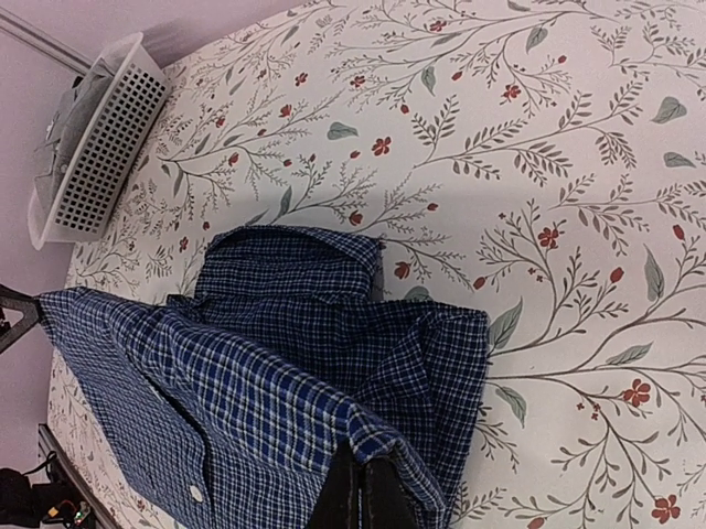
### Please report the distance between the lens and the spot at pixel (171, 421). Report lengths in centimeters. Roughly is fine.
20

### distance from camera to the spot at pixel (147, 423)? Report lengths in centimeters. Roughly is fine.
21

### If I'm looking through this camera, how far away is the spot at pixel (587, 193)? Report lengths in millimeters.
198

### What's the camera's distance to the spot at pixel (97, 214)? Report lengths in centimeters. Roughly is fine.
47

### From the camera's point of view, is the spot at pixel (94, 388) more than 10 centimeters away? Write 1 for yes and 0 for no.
1

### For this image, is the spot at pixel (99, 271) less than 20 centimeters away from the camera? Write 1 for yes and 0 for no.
0

